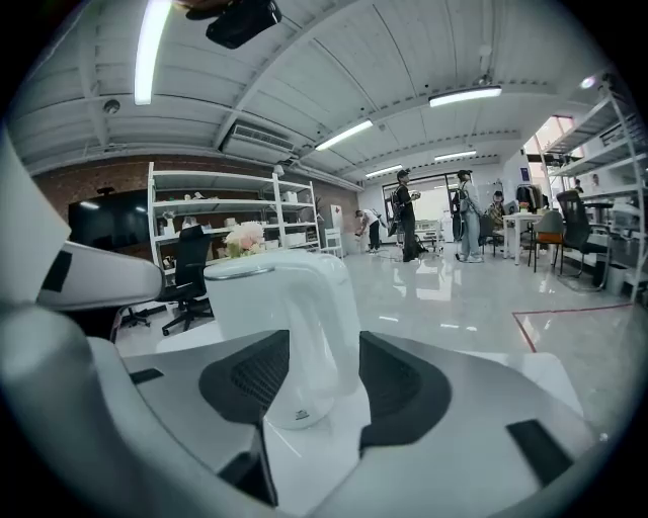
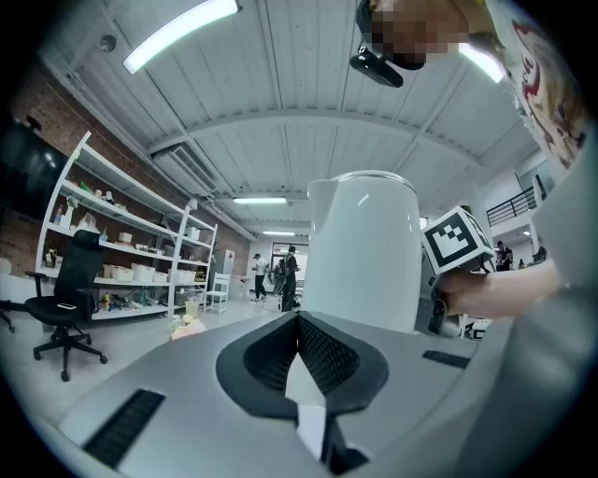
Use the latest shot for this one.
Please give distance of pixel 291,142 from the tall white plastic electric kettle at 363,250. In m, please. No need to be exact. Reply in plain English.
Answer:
Between pixel 291,142 and the tall white plastic electric kettle at 363,250, the distance is 2.4m.
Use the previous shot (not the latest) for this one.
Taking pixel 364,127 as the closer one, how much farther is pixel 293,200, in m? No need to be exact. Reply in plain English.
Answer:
The distance from the camera to pixel 293,200 minus the distance to pixel 364,127 comes out to 0.9m.
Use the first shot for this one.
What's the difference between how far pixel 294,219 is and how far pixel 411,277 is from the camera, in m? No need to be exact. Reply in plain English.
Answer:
From the camera, pixel 294,219 is more distant than pixel 411,277 by 1.7m.
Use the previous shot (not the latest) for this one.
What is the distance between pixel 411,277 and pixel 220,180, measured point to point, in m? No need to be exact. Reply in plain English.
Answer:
Between pixel 411,277 and pixel 220,180, the distance is 3.4m.
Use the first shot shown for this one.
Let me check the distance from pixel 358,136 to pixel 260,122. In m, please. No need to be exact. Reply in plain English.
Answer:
The distance from pixel 358,136 to pixel 260,122 is 2.2m.
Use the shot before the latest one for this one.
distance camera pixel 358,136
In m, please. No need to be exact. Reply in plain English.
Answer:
Pixel 358,136 appears at a camera distance of 3.0m.
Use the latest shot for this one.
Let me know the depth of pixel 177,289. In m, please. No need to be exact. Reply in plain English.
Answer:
The camera's distance to pixel 177,289 comes out to 2.0m.
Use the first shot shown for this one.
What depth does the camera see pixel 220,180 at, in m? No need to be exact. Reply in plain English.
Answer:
The camera is separated from pixel 220,180 by 2.1m.
